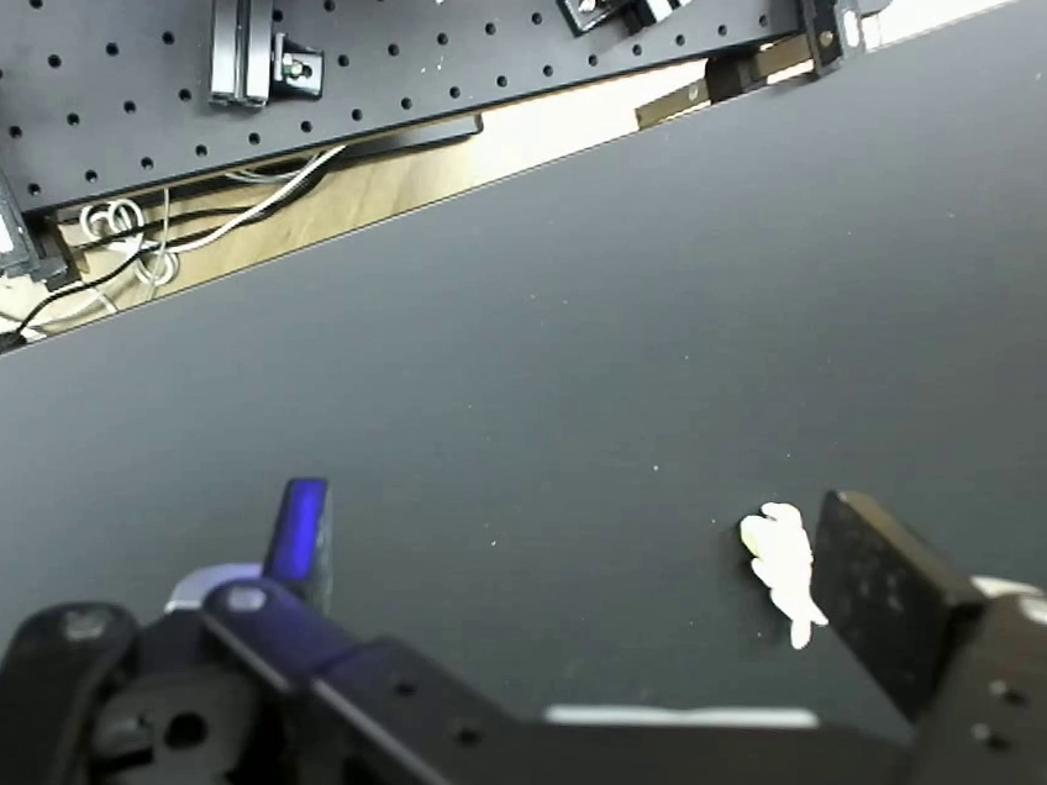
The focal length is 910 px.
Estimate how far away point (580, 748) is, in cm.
8.5
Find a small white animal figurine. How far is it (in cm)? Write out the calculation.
Pixel: (779, 563)
Edges: (761, 506), (812, 629)
Apparent span = sqrt((812 - 761)**2 + (629 - 506)**2) = 133 px
True span ~ 9.5 cm
Distance = focal length * true span / apparent span = 910 * 9.5 / 133 = 65.0 cm
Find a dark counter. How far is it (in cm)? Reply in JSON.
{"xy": [503, 374], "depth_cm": 56.4}
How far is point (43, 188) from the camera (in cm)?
47.6
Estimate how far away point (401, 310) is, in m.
0.541
